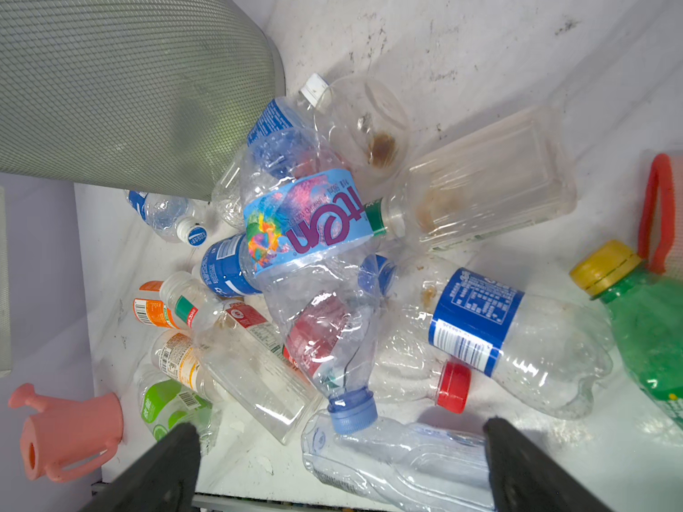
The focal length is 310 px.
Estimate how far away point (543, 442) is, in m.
0.209
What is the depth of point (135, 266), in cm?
55.6
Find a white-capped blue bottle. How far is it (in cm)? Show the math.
Position in the image: (182, 222)
Edges: (138, 214), (212, 225)
Apparent size = √((212 - 138)² + (225 - 214)²) = 75 px
Actual size ≈ 9.9 cm
Depth = focal length × actual size / apparent size = 310 × 9.9 / 75 = 40.9 cm
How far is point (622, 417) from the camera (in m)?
0.187
